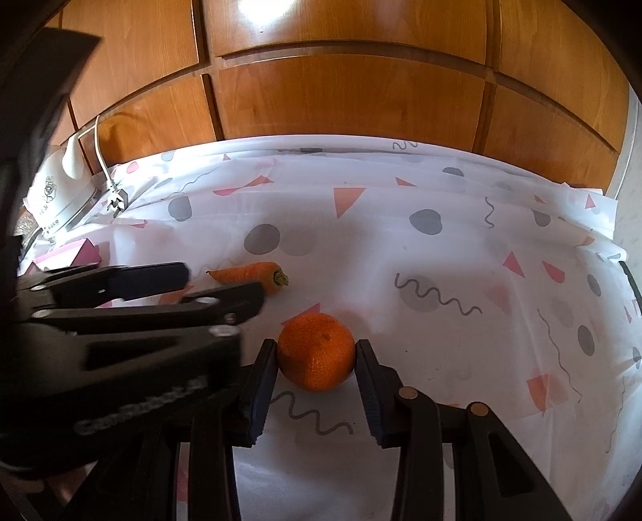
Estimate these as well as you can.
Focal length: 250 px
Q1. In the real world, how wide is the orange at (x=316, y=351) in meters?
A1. 0.038 metres

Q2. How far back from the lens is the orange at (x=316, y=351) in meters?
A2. 0.104 metres

